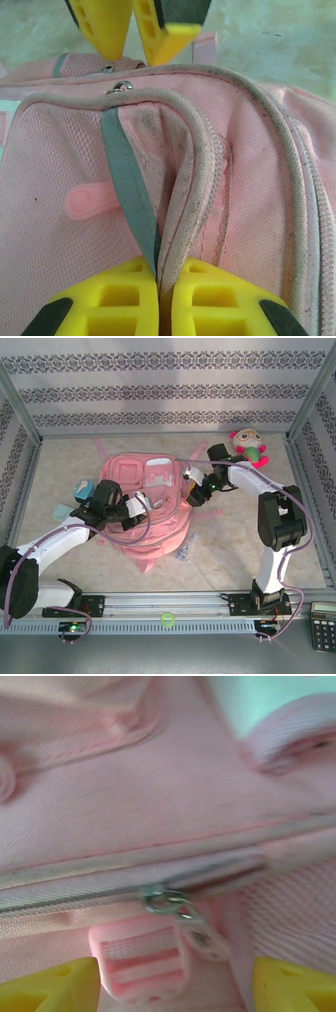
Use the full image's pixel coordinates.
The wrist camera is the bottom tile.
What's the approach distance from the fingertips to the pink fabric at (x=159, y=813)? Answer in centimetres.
The fingertips would come level with the pink fabric at (x=159, y=813) after a forward move of 3.8 centimetres.

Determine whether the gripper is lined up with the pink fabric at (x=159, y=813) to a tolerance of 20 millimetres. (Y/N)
N

